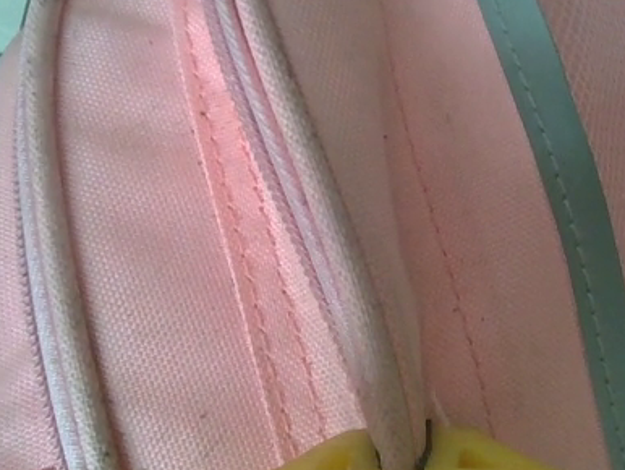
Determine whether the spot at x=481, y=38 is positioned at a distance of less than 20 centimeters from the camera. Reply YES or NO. YES
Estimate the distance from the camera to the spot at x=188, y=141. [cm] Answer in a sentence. Along the camera's viewing axis, the spot at x=188, y=141 is 12.5 centimeters out.
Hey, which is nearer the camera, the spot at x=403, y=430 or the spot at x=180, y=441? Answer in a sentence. Comparing how far the spot at x=403, y=430 and the spot at x=180, y=441 are from the camera, the nearer is the spot at x=403, y=430.
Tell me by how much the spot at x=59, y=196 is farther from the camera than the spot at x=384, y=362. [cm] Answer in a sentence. The range offset of the spot at x=59, y=196 beyond the spot at x=384, y=362 is 4.3 centimeters.
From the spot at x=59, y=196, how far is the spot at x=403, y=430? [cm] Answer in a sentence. Measured in 3D, the distance from the spot at x=59, y=196 to the spot at x=403, y=430 is 8.0 centimeters.
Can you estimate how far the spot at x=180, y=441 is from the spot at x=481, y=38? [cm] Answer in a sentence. Measured in 3D, the distance from the spot at x=481, y=38 to the spot at x=180, y=441 is 9.1 centimeters.
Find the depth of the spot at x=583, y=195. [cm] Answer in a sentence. In this image, the depth of the spot at x=583, y=195 is roughly 11.2 centimeters.
